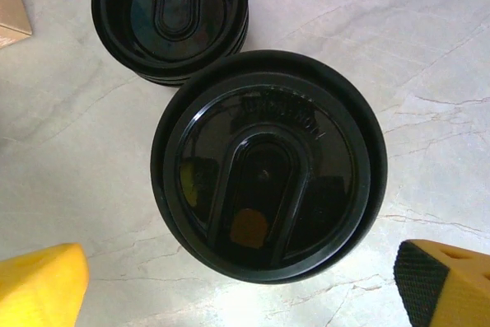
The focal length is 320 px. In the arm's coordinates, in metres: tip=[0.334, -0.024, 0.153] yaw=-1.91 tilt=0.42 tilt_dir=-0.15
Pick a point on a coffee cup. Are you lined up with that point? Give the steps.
Coffee cup: pixel (266, 166)
Spot straight below the gripper: (246, 231)
Error right in the image ≈ 0.007 m
Error up in the image ≈ 0.024 m
Image right, in the arm's axes = (cos(yaw), sin(yaw)) = (cos(-1.91), sin(-1.91)) = (-0.333, -0.943)
Image up, in the arm's axes = (-sin(yaw), cos(yaw)) = (0.943, -0.333)
Move = error right · image right + error up · image up = 0.007 · (-0.333, -0.943) + 0.024 · (0.943, -0.333) = (0.020, -0.015) m
Target = tip + move = (0.334, -0.024) + (0.020, -0.015) = (0.354, -0.039) m
Distance to move = √(0.020² + (-0.015)²) = 0.025 m
Lined up (within 0.02 m)? 0.025 ≥ 0.02, so no
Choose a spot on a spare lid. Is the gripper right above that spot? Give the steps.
Spare lid: pixel (170, 5)
Spot straight below the gripper: (246, 231)
Error right in the image ≈ -0.050 m
Error up in the image ≈ 0.112 m
Image right, in the arm's axes = (cos(yaw), sin(yaw)) = (cos(-1.91), sin(-1.91)) = (-0.333, -0.943)
Image up, in the arm's axes = (-sin(yaw), cos(yaw)) = (0.943, -0.333)
Move = error right · image right + error up · image up = -0.050 · (-0.333, -0.943) + 0.112 · (0.943, -0.333) = (0.122, 0.010) m
Target = tip + move = (0.334, -0.024) + (0.122, 0.010) = (0.456, -0.014) m
Distance to move = √(0.122² + 0.010²) = 0.122 m
Lined up (within 0.02 m)? 0.122 ≥ 0.02, so no
